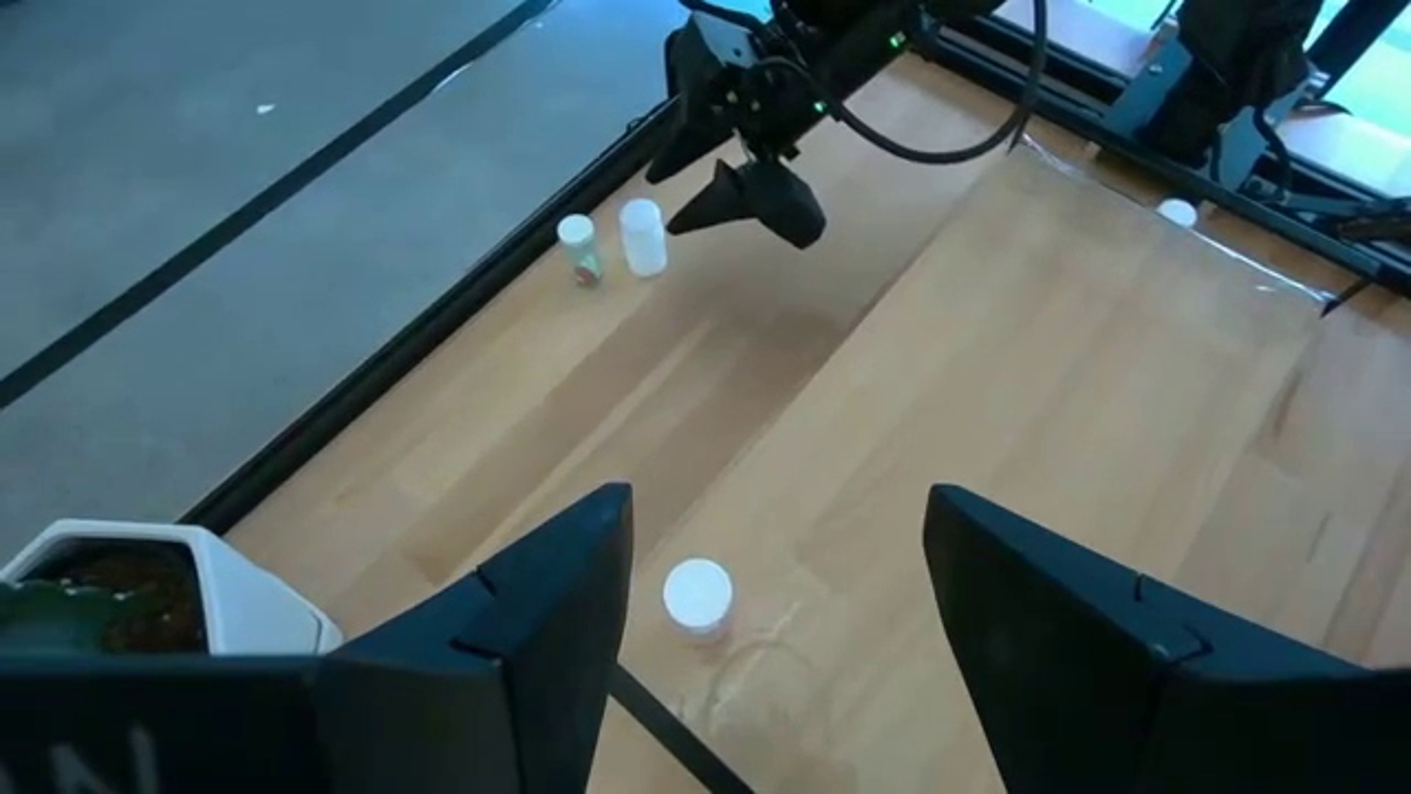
gripper aperture needed for the small white-capped bottle?
Answer: 2.7 cm
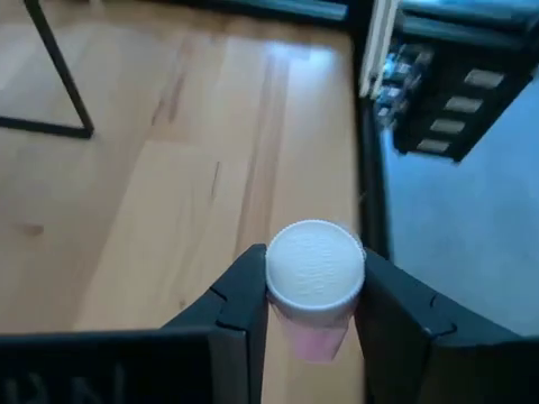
gripper aperture needed for the white cap?
Answer: 2.4 cm
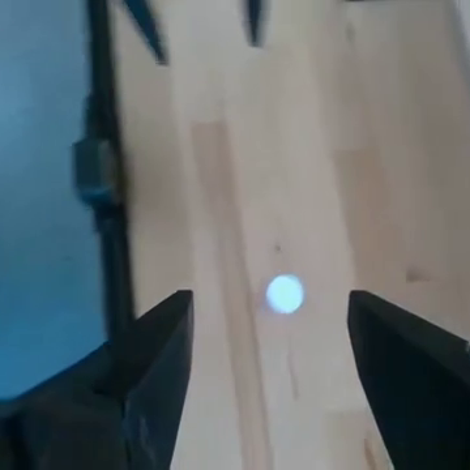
gripper aperture needed for the pale cap?
Answer: 2.8 cm
